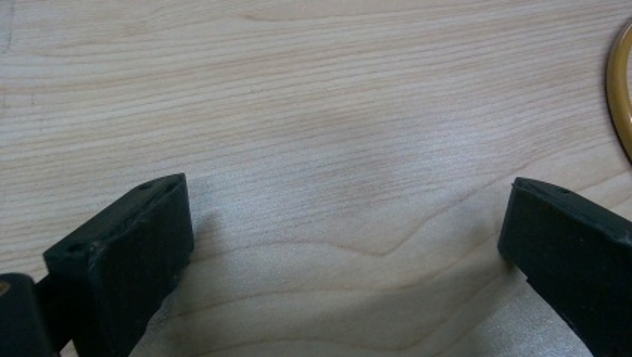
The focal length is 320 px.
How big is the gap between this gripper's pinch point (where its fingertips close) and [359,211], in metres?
0.012

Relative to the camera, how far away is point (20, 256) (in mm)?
110

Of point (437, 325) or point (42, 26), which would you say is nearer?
point (437, 325)

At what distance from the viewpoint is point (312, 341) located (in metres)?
0.106

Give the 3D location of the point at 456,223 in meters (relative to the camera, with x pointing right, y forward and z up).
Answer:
(0.053, 0.122, -0.017)

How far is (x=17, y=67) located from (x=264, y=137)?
113mm

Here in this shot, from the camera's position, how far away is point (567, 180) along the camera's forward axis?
131mm

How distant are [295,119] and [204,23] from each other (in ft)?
0.225

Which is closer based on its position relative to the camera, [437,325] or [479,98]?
[437,325]

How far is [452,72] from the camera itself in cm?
14.7

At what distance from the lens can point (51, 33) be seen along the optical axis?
5.81 inches

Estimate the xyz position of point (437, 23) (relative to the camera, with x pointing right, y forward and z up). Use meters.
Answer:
(0.060, 0.158, 0.077)

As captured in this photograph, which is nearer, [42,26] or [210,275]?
[210,275]

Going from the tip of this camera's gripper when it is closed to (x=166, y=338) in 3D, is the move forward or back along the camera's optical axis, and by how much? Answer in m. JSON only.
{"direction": "back", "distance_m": 0.026}

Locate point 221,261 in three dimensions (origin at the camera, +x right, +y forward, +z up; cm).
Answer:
(-3.3, 11.4, -2.9)

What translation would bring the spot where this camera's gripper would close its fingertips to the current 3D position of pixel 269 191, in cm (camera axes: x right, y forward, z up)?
(-2.8, 1.0, 0.3)

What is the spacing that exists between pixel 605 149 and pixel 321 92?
4.89 inches

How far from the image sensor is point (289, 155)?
12.9 centimetres

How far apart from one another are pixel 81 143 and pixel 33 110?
27 mm

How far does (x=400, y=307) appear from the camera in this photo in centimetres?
11.1

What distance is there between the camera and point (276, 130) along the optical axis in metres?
0.133

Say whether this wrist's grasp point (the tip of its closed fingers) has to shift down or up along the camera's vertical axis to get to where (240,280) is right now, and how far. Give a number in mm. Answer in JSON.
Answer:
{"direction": "down", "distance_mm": 28}

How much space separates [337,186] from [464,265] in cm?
5.4

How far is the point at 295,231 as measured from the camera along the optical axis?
11.8 cm

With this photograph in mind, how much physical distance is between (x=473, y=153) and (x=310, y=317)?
91 mm
